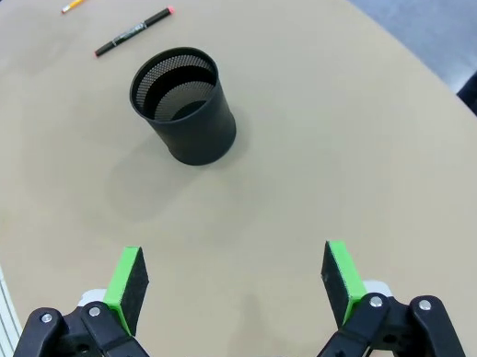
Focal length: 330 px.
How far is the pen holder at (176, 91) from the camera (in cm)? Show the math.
Real size ~ 12.3 cm
Edges: (152, 59), (228, 150)
Apparent size = sqrt((228 - 152)**2 + (150 - 59)**2) = 119 px
Distance from the camera = focal length * real size / apparent size = 330 * 12.3 / 119 = 34.1 cm
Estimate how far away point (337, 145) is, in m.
0.341
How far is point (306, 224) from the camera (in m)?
0.316
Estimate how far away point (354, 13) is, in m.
0.407
